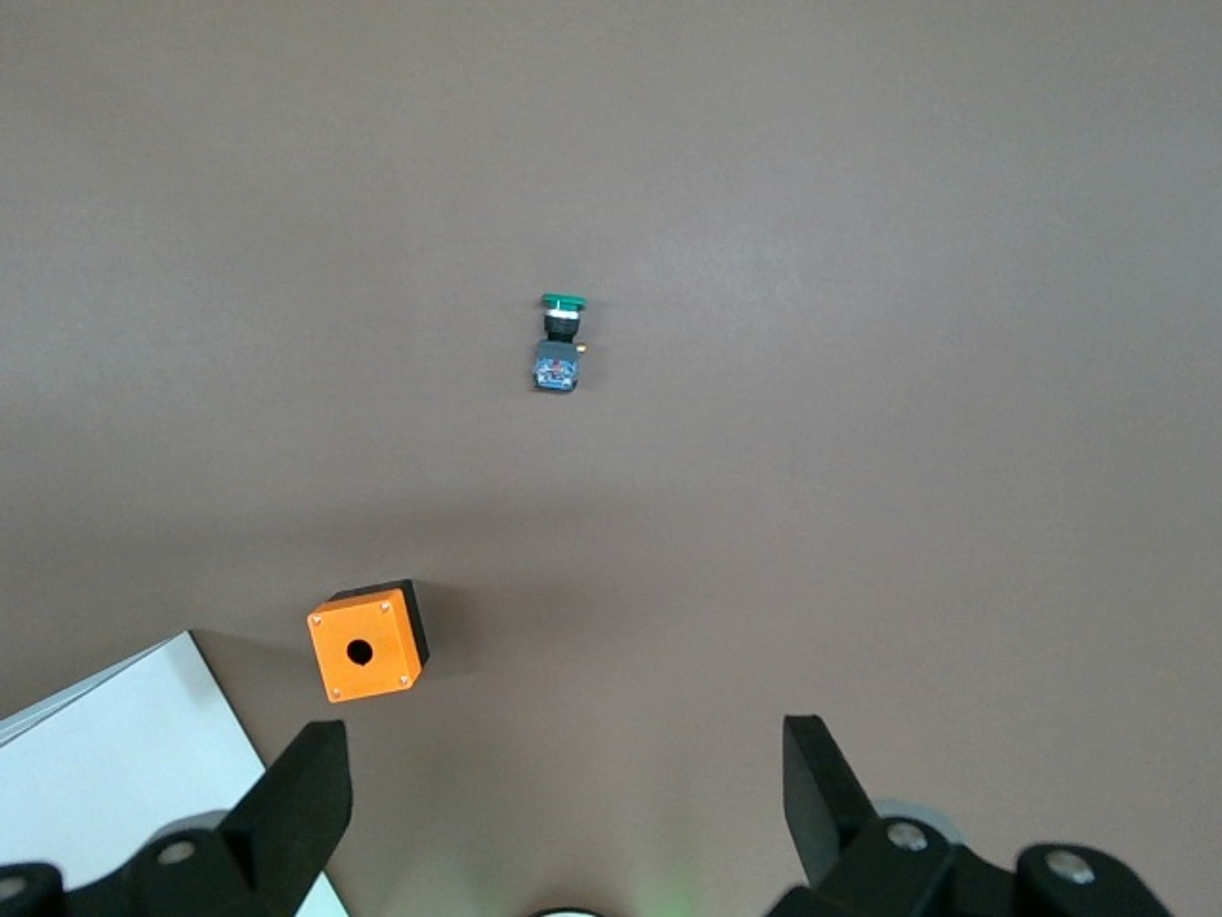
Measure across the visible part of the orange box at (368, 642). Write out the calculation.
Real span ≈ 8.8 cm
Edge pixels: (317, 655), (422, 629)
Span in pixels = sqrt((422 - 317)^2 + (655 - 629)^2) = 108 px
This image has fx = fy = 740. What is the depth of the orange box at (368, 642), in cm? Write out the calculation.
Depth = focal length * real span / span in pixels = 740 * 8.8 / 108 = 60.3 cm
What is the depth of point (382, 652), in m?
0.609
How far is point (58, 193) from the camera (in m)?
0.621
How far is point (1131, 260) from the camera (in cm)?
62.4
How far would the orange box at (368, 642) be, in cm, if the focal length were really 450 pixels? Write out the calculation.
Depth = focal length * real span / span in pixels = 450 * 8.8 / 108 = 36.7 cm
